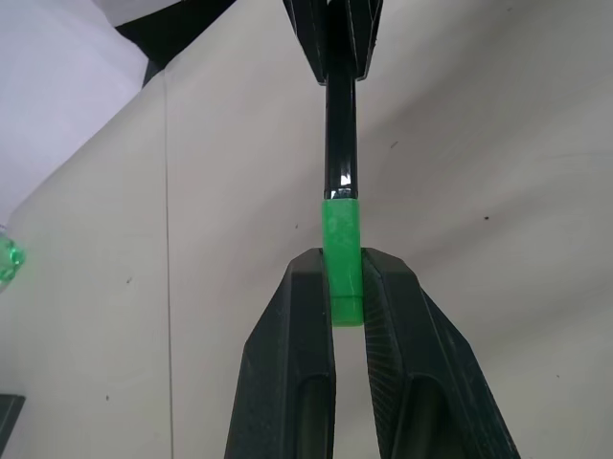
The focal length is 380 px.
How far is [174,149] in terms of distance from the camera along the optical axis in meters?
0.411

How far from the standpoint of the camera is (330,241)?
3.75 inches

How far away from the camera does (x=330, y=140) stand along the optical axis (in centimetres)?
10.7

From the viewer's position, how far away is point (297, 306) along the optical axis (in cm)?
7.1

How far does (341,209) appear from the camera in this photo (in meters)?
0.097

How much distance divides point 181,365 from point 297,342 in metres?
0.218

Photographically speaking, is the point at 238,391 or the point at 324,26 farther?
the point at 324,26

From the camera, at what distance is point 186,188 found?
0.355m

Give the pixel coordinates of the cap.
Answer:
(343, 251)

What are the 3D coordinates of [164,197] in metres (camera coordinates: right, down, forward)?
(-0.140, -0.033, 0.374)

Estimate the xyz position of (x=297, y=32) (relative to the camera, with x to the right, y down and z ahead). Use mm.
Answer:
(-2, -59, 112)

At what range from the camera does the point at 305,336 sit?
0.214 feet

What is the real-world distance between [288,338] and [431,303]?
0.028 m

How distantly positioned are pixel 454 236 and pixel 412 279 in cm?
11.2

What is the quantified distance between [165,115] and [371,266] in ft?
1.515

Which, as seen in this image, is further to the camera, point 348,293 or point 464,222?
point 464,222

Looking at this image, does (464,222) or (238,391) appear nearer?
(238,391)

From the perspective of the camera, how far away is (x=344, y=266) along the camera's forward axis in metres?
0.093
